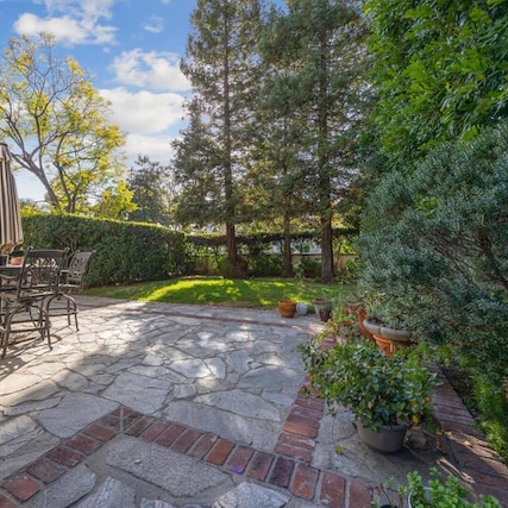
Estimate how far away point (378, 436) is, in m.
1.70
